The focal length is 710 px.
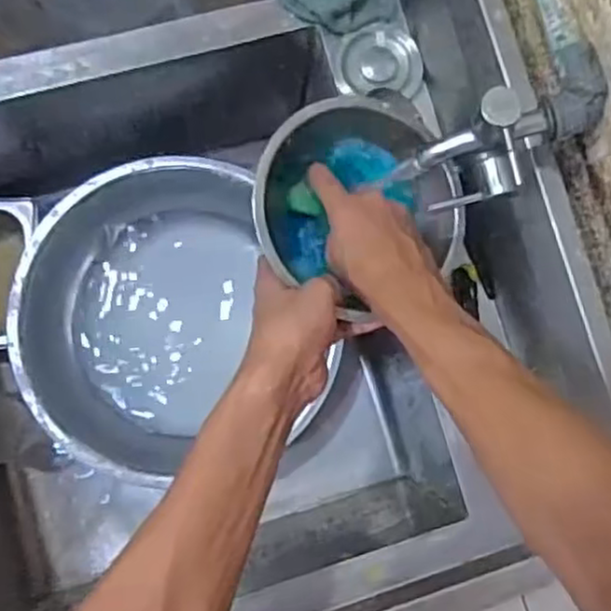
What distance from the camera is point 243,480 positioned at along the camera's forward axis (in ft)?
1.445

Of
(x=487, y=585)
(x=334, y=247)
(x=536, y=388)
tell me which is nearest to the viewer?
(x=536, y=388)

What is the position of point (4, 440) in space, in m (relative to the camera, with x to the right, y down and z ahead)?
(-0.361, 0.162, 0.887)

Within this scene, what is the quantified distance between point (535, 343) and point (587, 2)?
0.923 feet

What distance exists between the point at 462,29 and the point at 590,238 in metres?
0.206

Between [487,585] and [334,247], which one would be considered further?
[487,585]

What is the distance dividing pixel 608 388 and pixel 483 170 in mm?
196

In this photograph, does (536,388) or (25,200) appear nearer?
(536,388)

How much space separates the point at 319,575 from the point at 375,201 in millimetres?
340

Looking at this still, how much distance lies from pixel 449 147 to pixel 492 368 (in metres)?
0.160

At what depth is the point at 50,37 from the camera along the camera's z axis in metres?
0.812

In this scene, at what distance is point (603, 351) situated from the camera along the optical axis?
536 millimetres

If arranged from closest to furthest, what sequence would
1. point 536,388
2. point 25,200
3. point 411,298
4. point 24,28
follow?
1. point 536,388
2. point 411,298
3. point 24,28
4. point 25,200

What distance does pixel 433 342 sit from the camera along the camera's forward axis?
46.3 centimetres

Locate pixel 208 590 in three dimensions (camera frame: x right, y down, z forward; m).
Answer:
(-0.054, 0.161, 0.412)

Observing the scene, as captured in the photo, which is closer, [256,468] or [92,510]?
[256,468]

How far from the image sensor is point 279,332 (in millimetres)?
472

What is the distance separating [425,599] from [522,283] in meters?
0.288

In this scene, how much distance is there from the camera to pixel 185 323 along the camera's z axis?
1034 mm

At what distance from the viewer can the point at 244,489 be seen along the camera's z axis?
0.440 meters

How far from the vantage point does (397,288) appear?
0.497 meters

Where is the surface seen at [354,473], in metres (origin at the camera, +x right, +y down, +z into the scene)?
(0.067, 0.226, 0.964)

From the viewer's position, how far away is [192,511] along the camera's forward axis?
42.1cm
